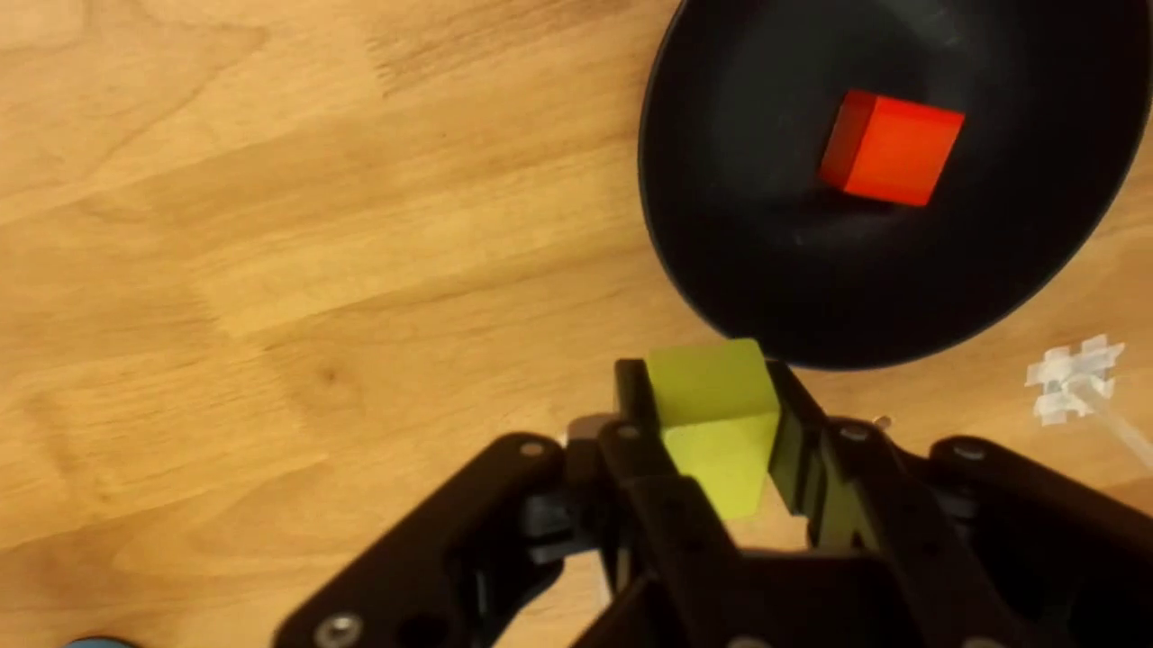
Would you mind estimating how wide the orange cube @ [894, 148] is? [millimeters]
Answer:
~44 mm.
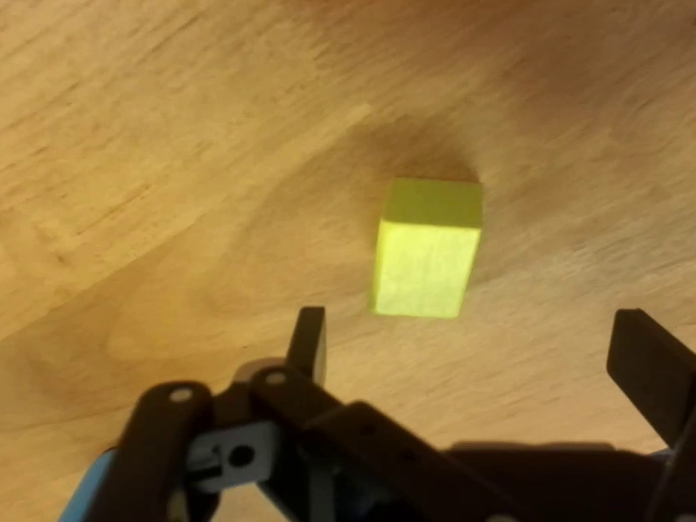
Would you mind estimating how wide the yellow cube is? [millimeters]
Answer:
~29 mm.
